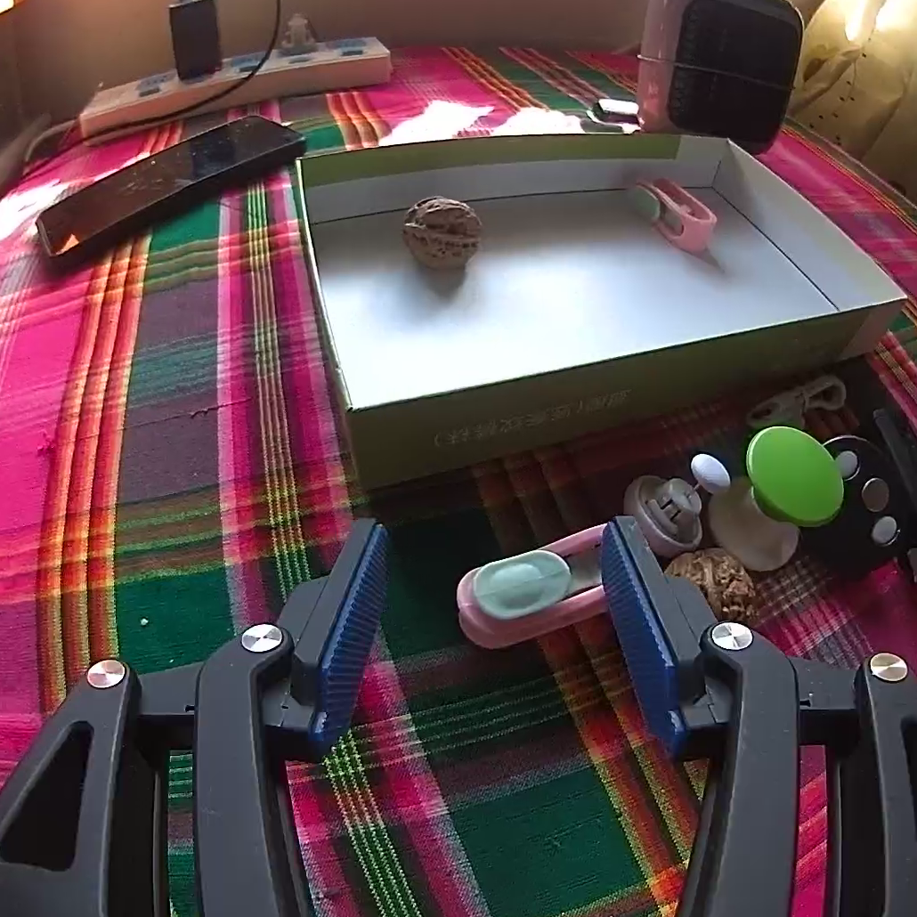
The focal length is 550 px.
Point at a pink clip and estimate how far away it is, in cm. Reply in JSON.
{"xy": [683, 218], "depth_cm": 24.0}
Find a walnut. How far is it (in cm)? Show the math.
Location: (441, 230)
Opposite edges: (402, 232), (480, 232)
Apparent span = 480 − 402 = 78 px
Physical span ≈ 3.0 cm
Depth = focal length × physical span ÷ apparent span = 550 × 3.0 ÷ 78 = 21.2 cm
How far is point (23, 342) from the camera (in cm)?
17.4
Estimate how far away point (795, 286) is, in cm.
24.3
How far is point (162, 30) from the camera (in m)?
0.385
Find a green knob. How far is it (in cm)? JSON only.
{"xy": [797, 483], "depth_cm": 13.2}
